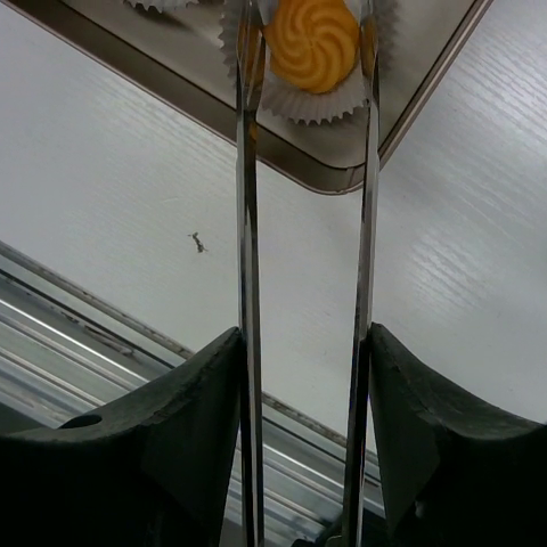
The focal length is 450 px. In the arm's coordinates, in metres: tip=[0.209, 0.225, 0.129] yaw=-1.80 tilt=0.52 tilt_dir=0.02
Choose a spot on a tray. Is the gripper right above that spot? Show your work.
Tray: at (166, 51)
Going straight down, the gripper lands at: (340, 241)
Gap right in the image ≈ -0.082 m
Gap up in the image ≈ 0.096 m
Image right, in the arm's axes = (cos(yaw), sin(yaw)) = (cos(-1.80), sin(-1.80)) = (-0.227, -0.974)
Image up, in the arm's axes = (-sin(yaw), cos(yaw)) = (0.974, -0.227)
Move = gap right * image right + gap up * image up = -0.082 * (-0.227, -0.974) + 0.096 * (0.974, -0.227) = (0.112, 0.058) m
Target = tip + move = (0.209, 0.225) + (0.112, 0.058) = (0.321, 0.283) m
Distance to move = sqrt(0.112^2 + 0.058^2) = 0.126 m
Lined up (within 0.02 m)? 0.126 >= 0.02, so no
